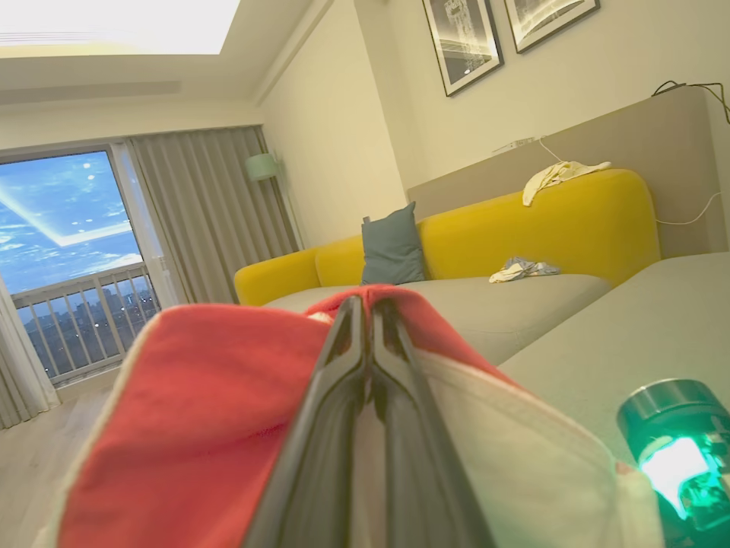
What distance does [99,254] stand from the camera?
3.25 meters

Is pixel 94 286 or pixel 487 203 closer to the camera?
pixel 487 203

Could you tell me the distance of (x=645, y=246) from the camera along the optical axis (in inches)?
49.07

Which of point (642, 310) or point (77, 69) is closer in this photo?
point (642, 310)

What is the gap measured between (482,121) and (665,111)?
1036mm

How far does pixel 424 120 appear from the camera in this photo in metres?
2.46

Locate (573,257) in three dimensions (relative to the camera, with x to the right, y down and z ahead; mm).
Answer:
(756, -59, 1318)

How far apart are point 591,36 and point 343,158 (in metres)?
1.77

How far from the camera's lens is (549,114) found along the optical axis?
180.1 centimetres

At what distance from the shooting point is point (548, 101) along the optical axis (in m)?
1.79

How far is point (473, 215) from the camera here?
166.5 cm

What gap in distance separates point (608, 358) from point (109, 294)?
3.76 m

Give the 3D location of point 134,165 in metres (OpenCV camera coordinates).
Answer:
(-2.009, -0.948, 3.251)

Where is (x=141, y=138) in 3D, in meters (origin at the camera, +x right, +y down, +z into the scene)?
(-1.975, -1.196, 3.281)

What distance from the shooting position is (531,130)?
1899 millimetres

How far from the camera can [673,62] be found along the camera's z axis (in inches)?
53.09

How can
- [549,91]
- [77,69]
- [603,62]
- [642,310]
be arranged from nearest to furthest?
[642,310]
[603,62]
[549,91]
[77,69]

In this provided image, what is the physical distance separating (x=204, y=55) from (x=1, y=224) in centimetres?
208.6

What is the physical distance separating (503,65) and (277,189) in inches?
102.81

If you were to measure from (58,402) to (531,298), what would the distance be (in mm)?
3589

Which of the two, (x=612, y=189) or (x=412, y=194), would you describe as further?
(x=412, y=194)

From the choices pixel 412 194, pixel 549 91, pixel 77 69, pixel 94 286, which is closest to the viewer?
pixel 549 91

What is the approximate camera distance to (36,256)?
9.910 feet
